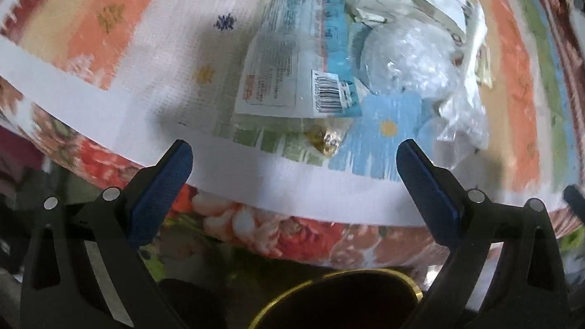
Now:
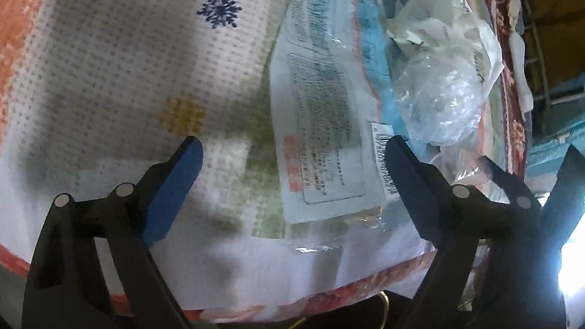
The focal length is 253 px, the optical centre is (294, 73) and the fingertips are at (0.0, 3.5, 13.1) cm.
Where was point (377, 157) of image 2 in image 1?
[313, 90]
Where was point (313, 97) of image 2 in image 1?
[268, 56]
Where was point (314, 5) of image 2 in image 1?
[287, 11]
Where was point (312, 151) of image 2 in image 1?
[258, 80]
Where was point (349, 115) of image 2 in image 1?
[293, 65]
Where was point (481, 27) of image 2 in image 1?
out of view
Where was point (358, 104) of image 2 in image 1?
[302, 59]
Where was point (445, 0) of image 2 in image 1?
out of view
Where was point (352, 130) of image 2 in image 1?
[292, 72]
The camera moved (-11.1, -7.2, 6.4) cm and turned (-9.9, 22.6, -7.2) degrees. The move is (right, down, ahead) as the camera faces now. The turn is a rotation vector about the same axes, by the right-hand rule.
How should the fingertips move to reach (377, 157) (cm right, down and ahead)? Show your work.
Same point in image 1: (313, 90)
Lens distortion: small
Without the rotation = (313, 90) rotated by (9.9, -22.6, 7.2) degrees = (211, 41)
Shift in x = 211 - 377 = -166 px
Pixels from centre = 211 - 294 = -83 px
Depth = (focal length · move right - pixels from centre · move ahead) / shift = (253 · (-11.1) - (-83) · 6.4) / (-166) = (-2808.3 - (-531.2)) / (-166) = -2277.1 / (-166) = 13.7 cm
Right of the camera ≈ 4.9 cm
Down from the camera ≈ 4.9 cm
From the fingertips = (right, down, depth) - fingertips = (4.9, 4.9, 13.7) - (0.0, 3.5, 13.1) = (4.9, 1.4, 0.6) cm
Between the fingers? maybe
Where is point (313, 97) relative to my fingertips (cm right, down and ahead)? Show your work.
Same point in image 1: (268, 56)
Lens distortion: small
Without the rotation = (268, 56) rotated by (9.9, -22.6, 7.2) degrees = (160, -5)
Shift in x = 160 - 313 = -153 px
Pixels from centre = 160 - 294 = -134 px
Depth = (focal length · move right - pixels from centre · move ahead) / shift = (253 · (-11.1) - (-134) · 6.4) / (-153) = (-2808.3 - (-857.6)) / (-153) = -1950.7 / (-153) = 12.7 cm
Right of the camera = (x - centre x) · depth / focal length = (313 - 294) · 12.7 / 253 = 1.0 cm
Down from the camera = (y - centre y) · depth / focal length = (97 - 73) · 12.7 / 253 = 1.2 cm
From the fingertips = (right, down, depth) - fingertips = (1.0, 1.2, 12.7) - (0.0, 3.5, 13.1) = (1.0, -2.3, -0.4) cm
Between the fingers? no
